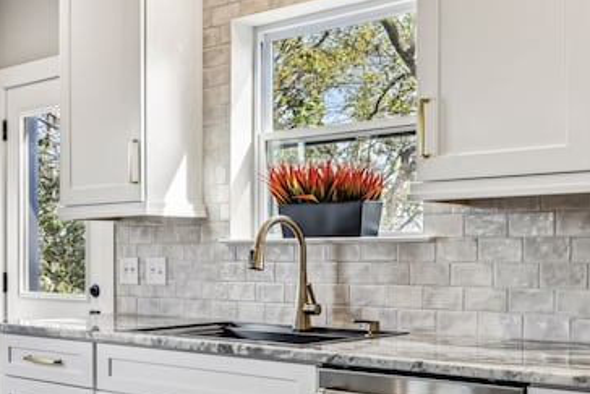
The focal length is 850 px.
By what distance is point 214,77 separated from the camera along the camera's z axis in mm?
3472

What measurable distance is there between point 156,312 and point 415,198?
1588mm

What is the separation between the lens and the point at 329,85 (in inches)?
129

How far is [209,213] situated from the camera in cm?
344

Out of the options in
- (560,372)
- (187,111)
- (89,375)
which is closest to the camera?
(560,372)

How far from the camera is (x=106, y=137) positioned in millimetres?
3380

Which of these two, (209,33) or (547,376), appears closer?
(547,376)

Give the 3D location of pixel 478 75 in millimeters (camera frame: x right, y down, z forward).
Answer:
(494, -325, 2307)

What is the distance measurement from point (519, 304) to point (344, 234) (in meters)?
0.66

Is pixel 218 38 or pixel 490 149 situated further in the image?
pixel 218 38

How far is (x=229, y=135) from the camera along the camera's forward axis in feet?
11.1

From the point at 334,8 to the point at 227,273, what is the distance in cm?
109

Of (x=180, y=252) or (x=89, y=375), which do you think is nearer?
(x=89, y=375)

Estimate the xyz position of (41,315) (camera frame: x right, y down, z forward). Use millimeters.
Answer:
(-1268, 592, 4241)

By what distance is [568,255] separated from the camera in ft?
8.02

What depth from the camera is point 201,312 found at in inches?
135

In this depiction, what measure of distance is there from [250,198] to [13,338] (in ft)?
3.49

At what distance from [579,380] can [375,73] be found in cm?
162

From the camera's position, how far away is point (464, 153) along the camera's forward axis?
2332 mm

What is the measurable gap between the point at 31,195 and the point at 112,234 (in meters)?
0.76

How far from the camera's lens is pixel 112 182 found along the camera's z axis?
3348mm

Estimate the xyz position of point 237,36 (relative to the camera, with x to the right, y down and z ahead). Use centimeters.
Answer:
(-23, -63, 343)

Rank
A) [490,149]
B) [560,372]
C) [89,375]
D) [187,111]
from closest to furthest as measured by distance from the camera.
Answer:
[560,372] → [490,149] → [89,375] → [187,111]
